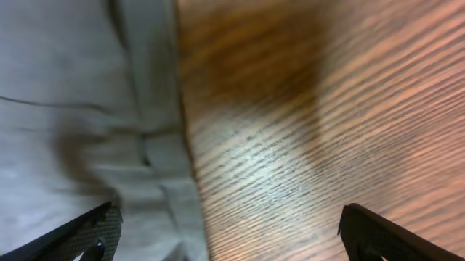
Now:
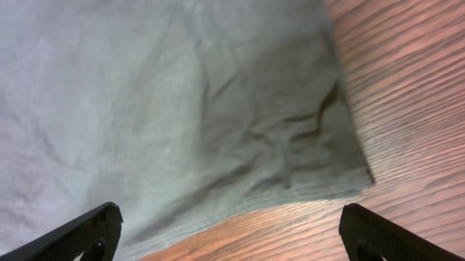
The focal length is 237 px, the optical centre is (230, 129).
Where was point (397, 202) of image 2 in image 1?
[442, 199]
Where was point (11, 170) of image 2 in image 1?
out of view
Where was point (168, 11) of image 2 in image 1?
out of view
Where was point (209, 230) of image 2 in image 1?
out of view
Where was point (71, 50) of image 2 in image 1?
out of view
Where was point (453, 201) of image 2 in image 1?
out of view
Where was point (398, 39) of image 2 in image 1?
out of view
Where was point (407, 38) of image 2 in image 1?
out of view
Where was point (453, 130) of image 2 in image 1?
out of view
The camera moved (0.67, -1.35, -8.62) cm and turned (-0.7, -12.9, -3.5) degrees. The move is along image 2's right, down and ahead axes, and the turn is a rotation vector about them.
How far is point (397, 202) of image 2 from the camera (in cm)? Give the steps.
In image 1: (442, 199)
Lens distortion: small
With the camera's turn undone = (442, 199) rotated by (0.7, 12.9, 3.5) degrees = (557, 234)
Shift in x = 557 - 397 = 160 px
Pixels from centre = 557 - 230 = 327 px
Depth = (focal length * move right - pixels from centre * move ahead) / shift = (237 * 0.67 - 327 * (-8.62)) / 160 = (158.79 - (-2818.74)) / 160 = 2977.53 / 160 = 18.6 cm
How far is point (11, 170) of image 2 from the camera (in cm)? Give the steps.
In image 1: out of view, so can't triangulate
Depth by eye: about 26.7 cm
